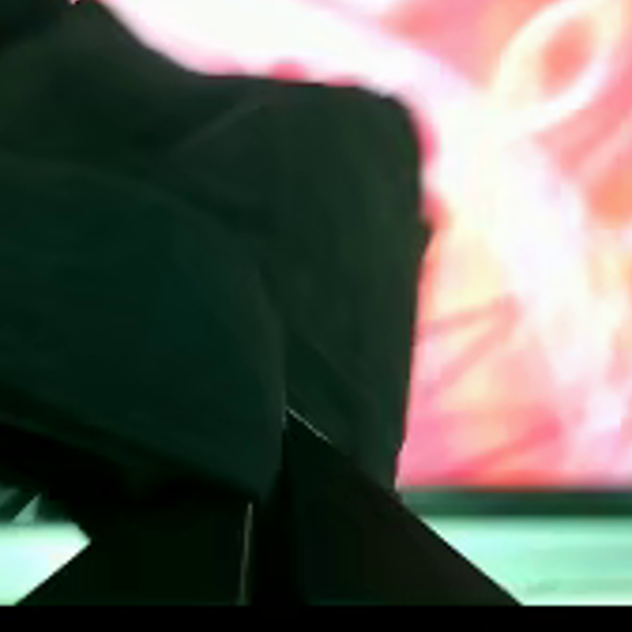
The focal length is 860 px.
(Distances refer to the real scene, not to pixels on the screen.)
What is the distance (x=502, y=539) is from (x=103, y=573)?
0.382m

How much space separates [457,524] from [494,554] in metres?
0.030

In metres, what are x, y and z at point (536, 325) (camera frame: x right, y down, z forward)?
(0.120, 0.005, 0.480)

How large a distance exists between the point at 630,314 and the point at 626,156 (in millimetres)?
87

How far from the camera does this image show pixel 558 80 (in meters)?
0.470

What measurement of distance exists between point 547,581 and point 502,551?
3.4cm

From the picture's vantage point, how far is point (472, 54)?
1.502 ft

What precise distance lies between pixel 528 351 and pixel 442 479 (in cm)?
8.5

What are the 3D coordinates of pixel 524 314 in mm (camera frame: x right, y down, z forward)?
(113, -1, 477)

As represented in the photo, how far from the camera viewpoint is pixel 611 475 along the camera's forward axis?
0.499m

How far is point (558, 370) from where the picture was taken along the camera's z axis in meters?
0.485

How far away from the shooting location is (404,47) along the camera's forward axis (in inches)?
17.67

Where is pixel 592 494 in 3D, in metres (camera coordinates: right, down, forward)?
(0.156, 0.102, 0.497)

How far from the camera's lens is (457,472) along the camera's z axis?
1.568ft

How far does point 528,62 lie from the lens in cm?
46.5

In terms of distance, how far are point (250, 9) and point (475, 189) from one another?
0.149m

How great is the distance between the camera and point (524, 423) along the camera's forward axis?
0.484 meters

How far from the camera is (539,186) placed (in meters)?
0.472
